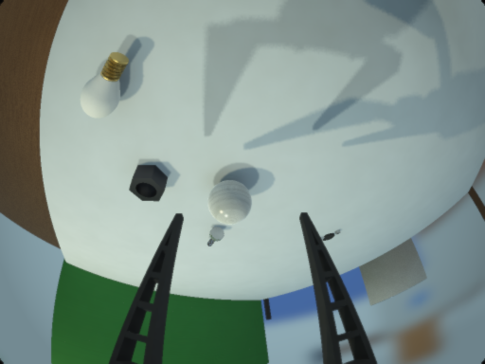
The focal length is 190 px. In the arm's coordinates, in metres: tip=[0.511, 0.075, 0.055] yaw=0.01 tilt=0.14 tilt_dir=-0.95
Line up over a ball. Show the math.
Ball: pixel (229, 202)
Going straight down, the gripper lands at: (235, 155)
Offset right in the image ≈ -0.007 m
Offset up in the image ≈ -0.022 m
Image right, in the arm's axes = (cos(yaw), sin(yaw)) = (cos(0.01), sin(0.01)) = (1.000, 0.010)
Image up, in the arm's axes = (-sin(yaw), cos(yaw)) = (-0.010, 1.000)
Move = offset right · image right + offset up · image up = -0.007 · (1.000, 0.010) + (-0.022) · (-0.010, 1.000) = (-0.007, -0.022) m
New position = tip + move = (0.511, 0.075) + (-0.007, -0.022) = (0.504, 0.053) m
Length of the move = √((-0.007)² + (-0.022)²) = 0.023 m
Lined up to begin with (within 0.02 m)? 0.023 ≥ 0.02, so no
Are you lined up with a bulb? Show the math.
Bulb: pixel (104, 87)
Going straight down, the gripper lands at: (235, 155)
Offset right in the image ≈ -0.076 m
Offset up in the image ≈ 0.081 m
Image right, in the arm's axes = (cos(yaw), sin(yaw)) = (cos(0.01), sin(0.01)) = (1.000, 0.010)
Image up, in the arm's axes = (-sin(yaw), cos(yaw)) = (-0.010, 1.000)
Move = offset right · image right + offset up · image up = -0.076 · (1.000, 0.010) + 0.081 · (-0.010, 1.000) = (-0.077, 0.080) m
New position = tip + move = (0.511, 0.075) + (-0.077, 0.080) = (0.434, 0.155) m
Length of the move = √((-0.077)² + 0.080²) = 0.111 m
Lined up (within 0.02 m)? 0.111 ≥ 0.02, so no
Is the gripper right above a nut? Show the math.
Nut: pixel (151, 177)
Going straight down, the gripper lands at: (235, 155)
Offset right in the image ≈ -0.073 m
Offset up in the image ≈ -0.003 m
Image right, in the arm's axes = (cos(yaw), sin(yaw)) = (cos(0.01), sin(0.01)) = (1.000, 0.010)
Image up, in the arm's axes = (-sin(yaw), cos(yaw)) = (-0.010, 1.000)
Move = offset right · image right + offset up · image up = -0.073 · (1.000, 0.010) + (-0.003) · (-0.010, 1.000) = (-0.073, -0.004) m
New position = tip + move = (0.511, 0.075) + (-0.073, -0.004) = (0.438, 0.071) m
Length of the move = √((-0.073)² + (-0.004)²) = 0.073 m
Lined up (within 0.02 m)? 0.073 ≥ 0.02, so no
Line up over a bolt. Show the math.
Bolt: pixel (215, 235)
Going straight down, the gripper lands at: (235, 155)
Offset right in the image ≈ -0.030 m
Offset up in the image ≈ -0.118 m
Image right, in the arm's axes = (cos(yaw), sin(yaw)) = (cos(0.01), sin(0.01)) = (1.000, 0.010)
Image up, in the arm's axes = (-sin(yaw), cos(yaw)) = (-0.010, 1.000)
Move = offset right · image right + offset up · image up = -0.030 · (1.000, 0.010) + (-0.118) · (-0.010, 1.000) = (-0.029, -0.118) m
New position = tip + move = (0.511, 0.075) + (-0.029, -0.118) = (0.482, -0.043) m
Length of the move = √((-0.029)² + (-0.118)²) = 0.122 m
Lined up to begin with (within 0.02 m)? 0.122 ≥ 0.02, so no
